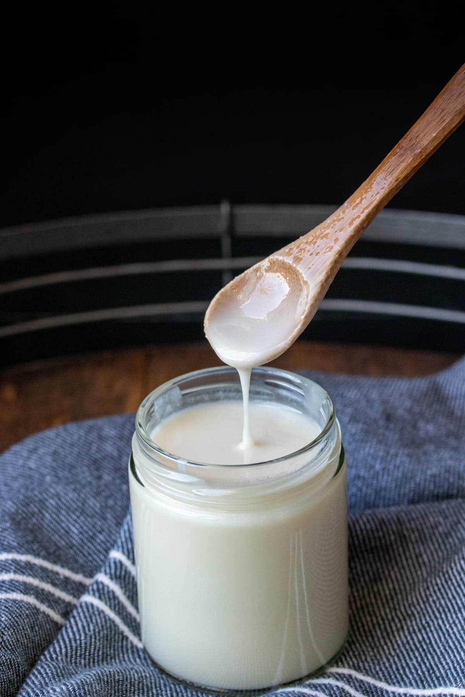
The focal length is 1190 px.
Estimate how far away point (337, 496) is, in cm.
39.6
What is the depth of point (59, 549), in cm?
46.1
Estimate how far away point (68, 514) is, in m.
0.476
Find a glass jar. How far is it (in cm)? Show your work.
Pixel: (240, 544)
Edge pixels: (232, 369), (246, 686)
Apparent size = sqrt((246 - 232)^2 + (686 - 369)^2) = 317 px
Physical size: about 10.5 cm
Depth = focal length * physical size / apparent size = 1190 * 10.5 / 317 = 39.4 cm
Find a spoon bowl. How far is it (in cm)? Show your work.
Pixel: (257, 313)
Edge pixels: (219, 357), (296, 268)
Apparent size = sqrt((296 - 219)^2 + (357 - 268)^2) = 118 px
Physical size: about 4.0 cm
Depth = focal length * physical size / apparent size = 1190 * 4.0 / 118 = 40.3 cm
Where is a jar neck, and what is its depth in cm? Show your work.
Pixel: (240, 476)
Edge pixels: (137, 480), (340, 466)
Apparent size = sqrt((340 - 137)^2 + (480 - 466)^2) = 203 px
Physical size: about 6.5 cm
Depth = focal length * physical size / apparent size = 1190 * 6.5 / 203 = 38.1 cm
